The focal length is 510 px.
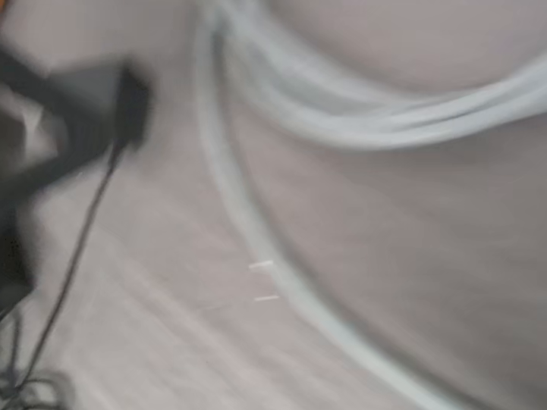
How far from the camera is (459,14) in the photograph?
20.2cm

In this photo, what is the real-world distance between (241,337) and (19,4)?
0.872 feet

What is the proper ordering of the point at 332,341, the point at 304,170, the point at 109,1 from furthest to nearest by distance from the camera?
the point at 109,1, the point at 304,170, the point at 332,341

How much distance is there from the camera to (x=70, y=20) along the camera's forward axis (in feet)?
0.984

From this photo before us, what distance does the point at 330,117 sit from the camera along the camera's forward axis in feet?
0.646

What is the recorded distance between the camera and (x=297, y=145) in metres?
0.214

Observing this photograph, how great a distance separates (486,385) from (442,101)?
0.088 meters

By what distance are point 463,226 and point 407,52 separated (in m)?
0.070

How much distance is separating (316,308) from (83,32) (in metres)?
0.210

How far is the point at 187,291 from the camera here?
8.47 inches

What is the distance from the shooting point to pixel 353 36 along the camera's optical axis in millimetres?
218

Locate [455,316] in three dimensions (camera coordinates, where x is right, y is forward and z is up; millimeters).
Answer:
(59, 173, -35)

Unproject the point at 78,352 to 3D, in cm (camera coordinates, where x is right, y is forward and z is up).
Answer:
(-9.0, 22.9, -6.3)

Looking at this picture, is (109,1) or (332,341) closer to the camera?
(332,341)

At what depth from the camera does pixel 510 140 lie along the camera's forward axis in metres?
0.182

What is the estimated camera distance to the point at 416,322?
0.177 m

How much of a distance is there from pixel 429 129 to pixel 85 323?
168mm

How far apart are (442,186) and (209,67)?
0.385ft

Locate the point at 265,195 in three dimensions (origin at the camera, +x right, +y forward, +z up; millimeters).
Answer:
(-4, 214, 3)

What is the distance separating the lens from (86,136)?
0.156 metres

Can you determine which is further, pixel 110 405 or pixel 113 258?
pixel 113 258

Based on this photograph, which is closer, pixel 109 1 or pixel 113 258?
pixel 113 258

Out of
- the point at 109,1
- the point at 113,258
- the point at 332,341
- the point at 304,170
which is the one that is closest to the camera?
the point at 332,341
